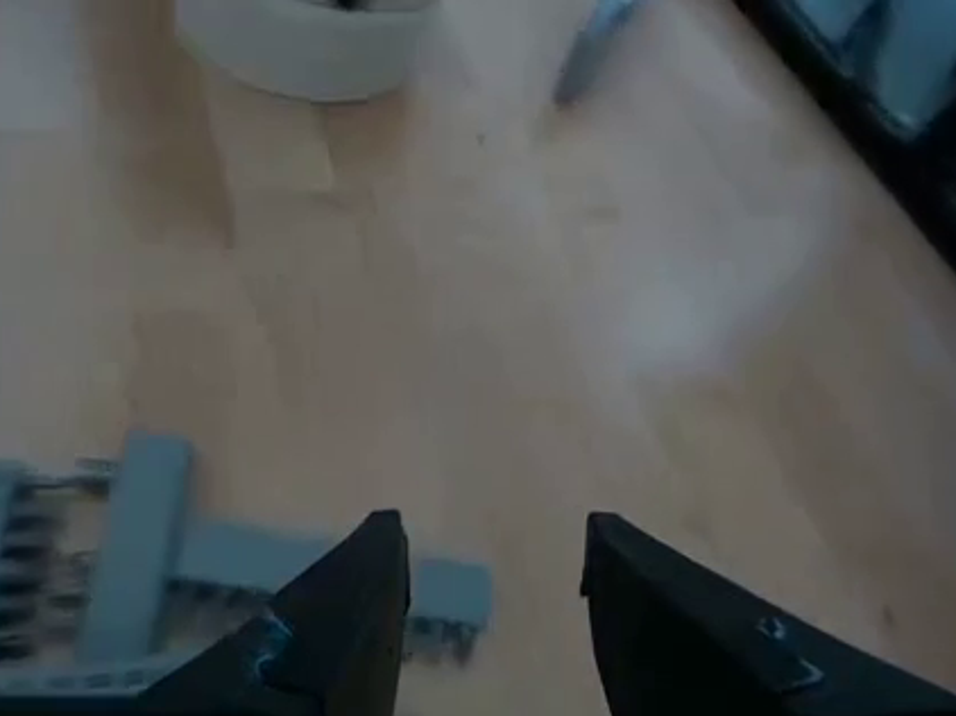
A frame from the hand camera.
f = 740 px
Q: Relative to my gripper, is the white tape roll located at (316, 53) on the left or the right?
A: The answer is left.
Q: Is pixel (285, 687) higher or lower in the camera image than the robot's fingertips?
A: Pixel (285, 687) is lower in the camera image.
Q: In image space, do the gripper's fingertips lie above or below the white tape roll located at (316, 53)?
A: The gripper's fingertips appear below the white tape roll located at (316, 53) in the picture.
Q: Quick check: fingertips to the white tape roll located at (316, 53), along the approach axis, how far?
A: Approx. 23.0 cm.
